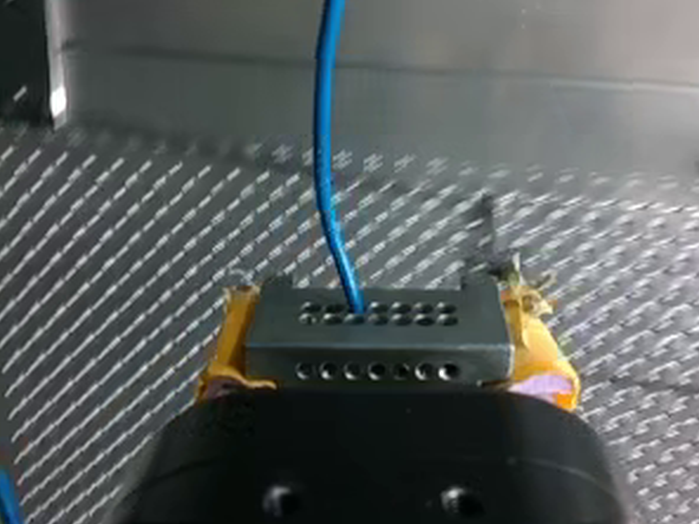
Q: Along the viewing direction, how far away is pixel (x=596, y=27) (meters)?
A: 0.401 meters, roughly.
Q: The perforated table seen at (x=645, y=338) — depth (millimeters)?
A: Somewhere near 457 millimeters.
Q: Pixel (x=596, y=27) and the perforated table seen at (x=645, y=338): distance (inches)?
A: About 7.9 inches, straight-line.
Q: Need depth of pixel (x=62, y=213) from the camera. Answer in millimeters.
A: That's 500 millimeters.
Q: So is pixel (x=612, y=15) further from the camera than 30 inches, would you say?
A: no
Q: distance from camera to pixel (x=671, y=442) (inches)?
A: Maybe 18.8 inches.
